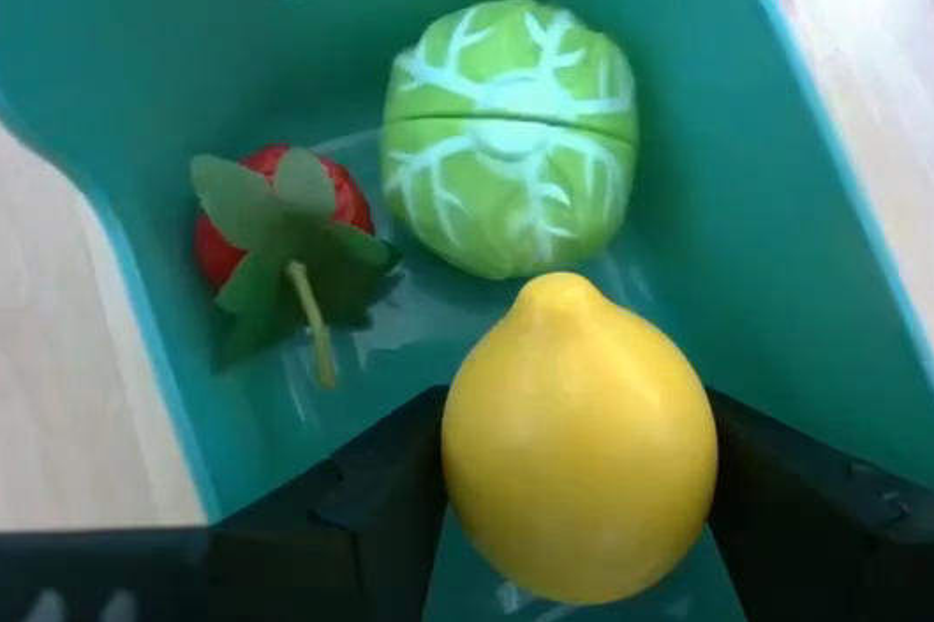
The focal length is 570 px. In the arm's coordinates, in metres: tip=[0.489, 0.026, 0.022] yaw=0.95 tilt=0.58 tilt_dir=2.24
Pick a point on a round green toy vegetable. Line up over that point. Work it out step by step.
Round green toy vegetable: pixel (510, 136)
Where the gripper would land: (575, 416)
Gap right in the image ~ -0.017 m
Gap up in the image ~ 0.044 m
Image right, in the arm's axes = (cos(yaw), sin(yaw)) = (cos(0.95), sin(0.95)) = (0.582, 0.813)
Image up, in the arm's axes = (-sin(yaw), cos(yaw)) = (-0.813, 0.582)
Move = gap right * image right + gap up * image up = -0.017 * (0.582, 0.813) + 0.044 * (-0.813, 0.582) = (-0.046, 0.012) m
Goal = tip + move = (0.489, 0.026) + (-0.046, 0.012) = (0.443, 0.038) m
Length of the move = sqrt((-0.046)**2 + 0.012**2) = 0.048 m
Lined up before the move (within 0.02 m)? 0.048 >= 0.02, so no
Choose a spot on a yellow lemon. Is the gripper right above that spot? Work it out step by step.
Yellow lemon: pixel (580, 437)
Where the gripper would land: (575, 416)
Gap right in the image ~ -0.007 m
Gap up in the image ~ -0.004 m
Image right, in the arm's axes = (cos(yaw), sin(yaw)) = (cos(0.95), sin(0.95)) = (0.582, 0.813)
Image up, in the arm's axes = (-sin(yaw), cos(yaw)) = (-0.813, 0.582)
Move = gap right * image right + gap up * image up = -0.007 * (0.582, 0.813) + (-0.004) * (-0.813, 0.582) = (-0.001, -0.008) m
Goal = tip + move = (0.489, 0.026) + (-0.001, -0.008) = (0.488, 0.018) m
Length of the move = sqrt((-0.001)**2 + (-0.008)**2) = 0.008 m
Lined up (within 0.02 m)? 0.008 < 0.02, so yes
